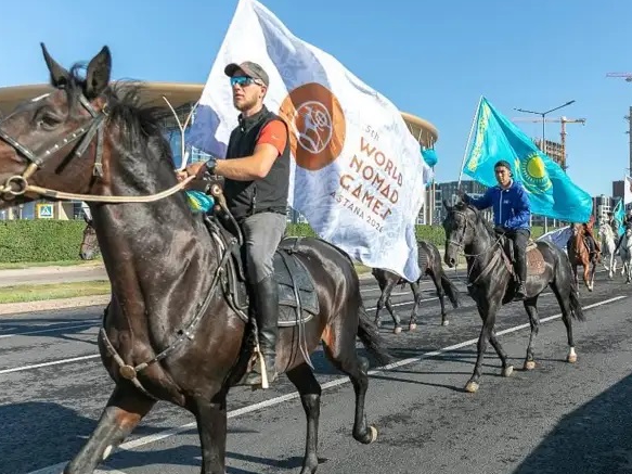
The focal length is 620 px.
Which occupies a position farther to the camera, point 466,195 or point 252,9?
point 466,195

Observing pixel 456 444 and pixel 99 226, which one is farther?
pixel 456 444

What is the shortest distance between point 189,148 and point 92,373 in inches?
168

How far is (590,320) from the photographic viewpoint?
1344 centimetres

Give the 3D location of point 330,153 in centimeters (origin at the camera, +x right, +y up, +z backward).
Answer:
(14, 81, -604)

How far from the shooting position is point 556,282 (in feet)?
32.6

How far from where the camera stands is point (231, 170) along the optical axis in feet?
11.5

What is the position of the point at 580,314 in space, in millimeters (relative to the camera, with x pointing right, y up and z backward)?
(4559, -1327, -10430)

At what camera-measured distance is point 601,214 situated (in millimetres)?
26396

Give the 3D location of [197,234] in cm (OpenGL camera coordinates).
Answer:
(-68, 1, -360)

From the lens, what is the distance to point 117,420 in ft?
11.4

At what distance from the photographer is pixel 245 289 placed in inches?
149

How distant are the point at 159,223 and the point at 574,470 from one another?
3884 mm

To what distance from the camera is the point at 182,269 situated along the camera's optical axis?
3441 mm

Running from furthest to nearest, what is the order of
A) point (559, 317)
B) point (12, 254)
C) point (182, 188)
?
point (12, 254) > point (559, 317) > point (182, 188)

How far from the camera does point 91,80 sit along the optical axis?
9.92 ft

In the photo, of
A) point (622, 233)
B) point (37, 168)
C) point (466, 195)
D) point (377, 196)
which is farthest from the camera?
point (622, 233)

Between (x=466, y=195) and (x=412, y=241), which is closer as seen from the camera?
(x=412, y=241)

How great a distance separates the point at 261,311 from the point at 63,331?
994 cm

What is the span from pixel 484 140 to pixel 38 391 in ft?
29.2

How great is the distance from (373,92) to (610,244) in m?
22.0

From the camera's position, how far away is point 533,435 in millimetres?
5861

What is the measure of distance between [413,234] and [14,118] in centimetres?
395
